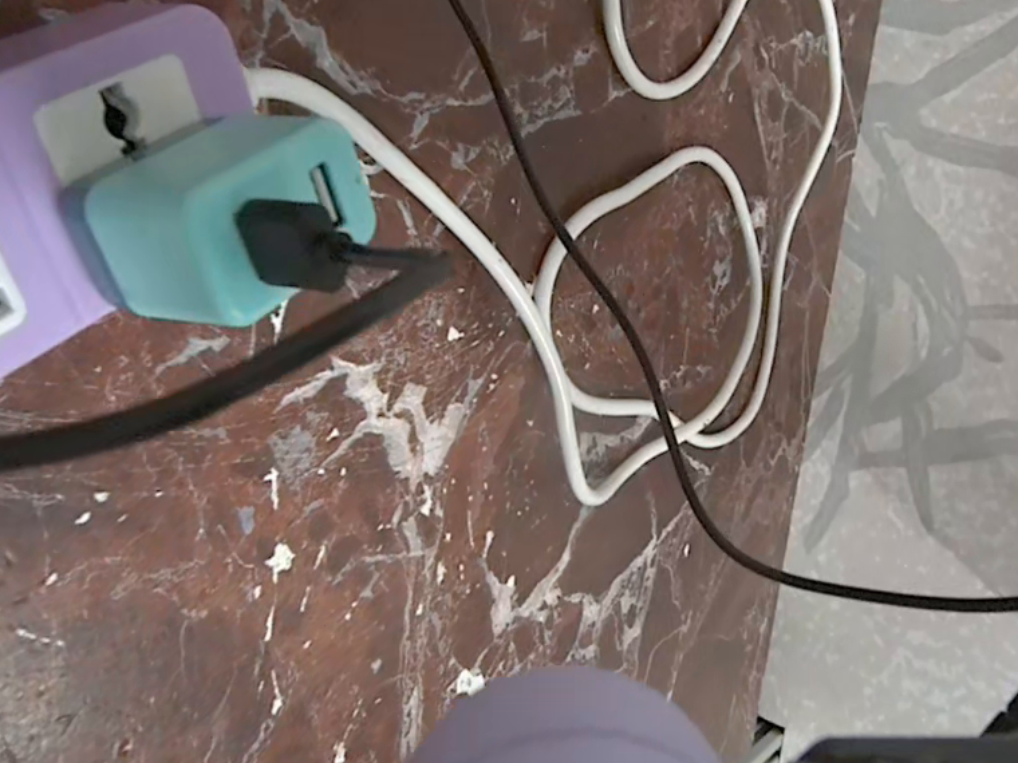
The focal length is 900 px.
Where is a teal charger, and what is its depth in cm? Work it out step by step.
Location: (150, 209)
Opposite edges: (103, 286), (357, 155)
Size in the image = √((357 − 103)² + (286 − 155)²) = 286 px
True size ≈ 5.4 cm
Depth = focal length × true size ÷ size in the image = 900 × 5.4 ÷ 286 = 17.0 cm
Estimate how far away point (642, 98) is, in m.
0.422
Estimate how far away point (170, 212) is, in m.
0.155
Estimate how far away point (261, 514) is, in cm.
27.0
